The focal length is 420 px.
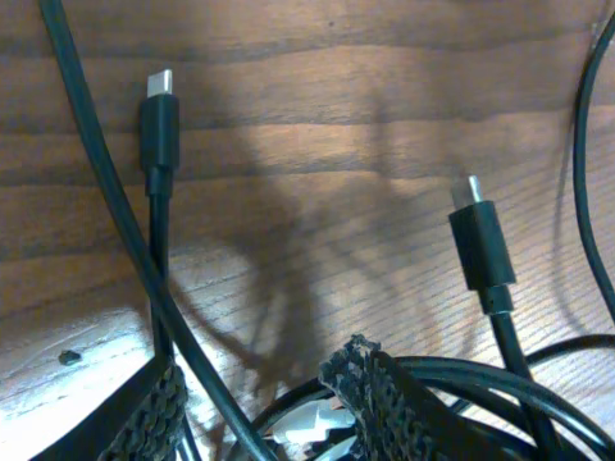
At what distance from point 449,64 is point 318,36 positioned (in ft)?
0.183

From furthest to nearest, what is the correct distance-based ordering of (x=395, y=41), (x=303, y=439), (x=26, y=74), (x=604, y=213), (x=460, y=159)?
(x=604, y=213), (x=460, y=159), (x=395, y=41), (x=303, y=439), (x=26, y=74)

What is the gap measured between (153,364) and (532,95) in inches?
7.07

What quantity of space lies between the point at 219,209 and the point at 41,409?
0.069m

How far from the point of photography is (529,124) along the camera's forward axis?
0.598 ft

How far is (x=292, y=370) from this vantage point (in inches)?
5.39

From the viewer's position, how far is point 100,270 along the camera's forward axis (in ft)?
0.338

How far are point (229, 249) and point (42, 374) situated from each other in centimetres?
5.8

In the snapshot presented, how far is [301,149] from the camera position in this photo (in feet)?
0.423

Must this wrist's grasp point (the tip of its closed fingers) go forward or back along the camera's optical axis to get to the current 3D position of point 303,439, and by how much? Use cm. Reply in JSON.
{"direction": "forward", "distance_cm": 2.4}

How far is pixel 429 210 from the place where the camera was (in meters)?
0.159

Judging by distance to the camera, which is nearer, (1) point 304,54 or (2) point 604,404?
(1) point 304,54

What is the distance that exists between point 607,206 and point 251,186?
7.61 inches

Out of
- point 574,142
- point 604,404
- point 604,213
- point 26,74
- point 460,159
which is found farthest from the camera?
point 604,404

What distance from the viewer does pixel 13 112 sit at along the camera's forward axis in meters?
0.090

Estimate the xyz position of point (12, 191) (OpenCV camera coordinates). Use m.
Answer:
(-0.069, -0.009, 0.091)

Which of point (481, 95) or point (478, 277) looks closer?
point (478, 277)

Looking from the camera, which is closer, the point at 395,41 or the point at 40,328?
the point at 40,328

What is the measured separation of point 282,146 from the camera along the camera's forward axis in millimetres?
125

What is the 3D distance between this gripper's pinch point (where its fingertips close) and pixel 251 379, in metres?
0.038

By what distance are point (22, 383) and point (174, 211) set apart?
0.188ft

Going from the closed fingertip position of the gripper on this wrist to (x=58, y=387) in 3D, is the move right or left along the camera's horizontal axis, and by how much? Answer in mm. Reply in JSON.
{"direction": "left", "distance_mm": 55}

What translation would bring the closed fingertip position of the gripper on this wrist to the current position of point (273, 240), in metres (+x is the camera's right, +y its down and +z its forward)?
(-0.001, -0.031, 0.033)

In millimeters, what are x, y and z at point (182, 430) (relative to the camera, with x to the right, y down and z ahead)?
(-36, 57, 115)

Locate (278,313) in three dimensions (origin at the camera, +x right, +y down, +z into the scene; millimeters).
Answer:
(-9, 26, 132)

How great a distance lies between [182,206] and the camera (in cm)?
11.2

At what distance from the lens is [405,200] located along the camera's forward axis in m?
0.153
